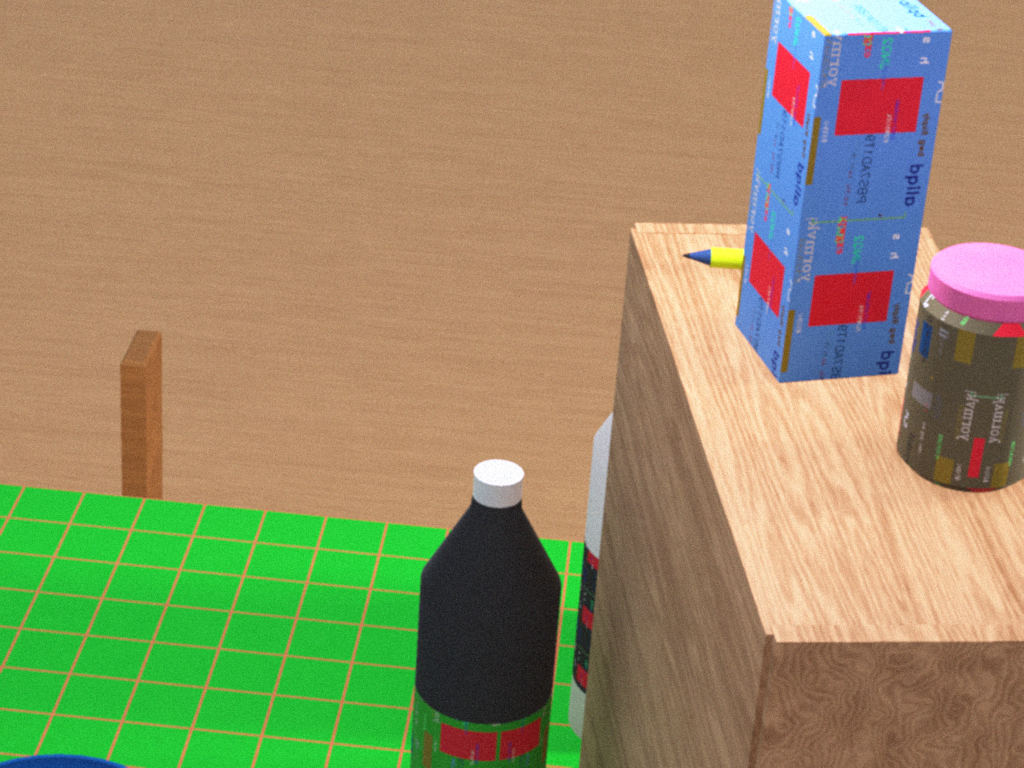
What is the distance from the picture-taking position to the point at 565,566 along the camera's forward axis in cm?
195.8

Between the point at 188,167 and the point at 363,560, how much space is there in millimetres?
2820

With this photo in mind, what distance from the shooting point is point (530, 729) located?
1.523m

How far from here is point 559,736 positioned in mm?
1758

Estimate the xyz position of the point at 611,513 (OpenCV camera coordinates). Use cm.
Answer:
(6.4, 8.3, 155.3)

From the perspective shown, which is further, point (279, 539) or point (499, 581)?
point (279, 539)

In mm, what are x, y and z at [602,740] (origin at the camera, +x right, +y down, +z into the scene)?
(59, 233, 1582)

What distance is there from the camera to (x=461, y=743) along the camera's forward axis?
4.973 ft

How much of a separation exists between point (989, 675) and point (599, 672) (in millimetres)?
504

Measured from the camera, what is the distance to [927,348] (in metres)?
1.209

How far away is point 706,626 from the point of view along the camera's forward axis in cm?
124.5

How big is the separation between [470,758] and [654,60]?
12.939ft

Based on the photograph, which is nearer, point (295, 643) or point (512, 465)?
point (512, 465)

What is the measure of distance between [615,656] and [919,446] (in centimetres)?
36.2

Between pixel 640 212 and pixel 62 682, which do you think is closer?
pixel 62 682

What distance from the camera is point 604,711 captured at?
157.5cm

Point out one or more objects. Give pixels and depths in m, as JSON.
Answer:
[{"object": "jar", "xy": [967, 372], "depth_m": 1.196}, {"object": "box", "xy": [840, 185], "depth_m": 1.272}]

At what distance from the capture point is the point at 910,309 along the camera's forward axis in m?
1.414
